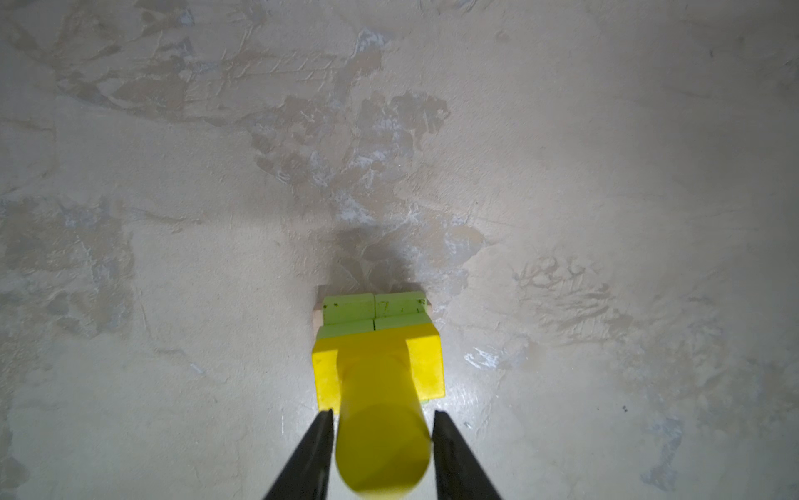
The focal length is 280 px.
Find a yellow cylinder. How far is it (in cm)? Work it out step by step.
Location: (384, 436)
Endpoints: (339, 417), (423, 419)
Apparent size = sqrt((423 - 339)^2 + (419 - 417)^2) = 84 px
Physical size: about 2.6 cm
Distance from the camera = focal length * physical size / apparent size = 280 * 2.6 / 84 = 8.7 cm
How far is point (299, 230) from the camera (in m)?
0.182
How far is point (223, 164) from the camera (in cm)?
17.5
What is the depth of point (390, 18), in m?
0.178
